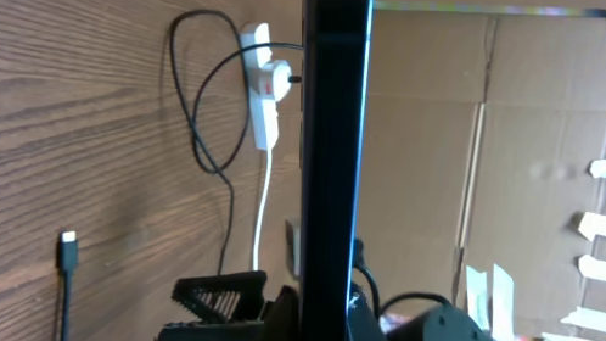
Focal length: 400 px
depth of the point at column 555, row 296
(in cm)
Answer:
It's 101.6 cm away.
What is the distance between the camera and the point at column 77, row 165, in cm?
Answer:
I'd estimate 28.9 cm.
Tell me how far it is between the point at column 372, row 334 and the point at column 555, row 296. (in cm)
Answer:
I get 118.0 cm.
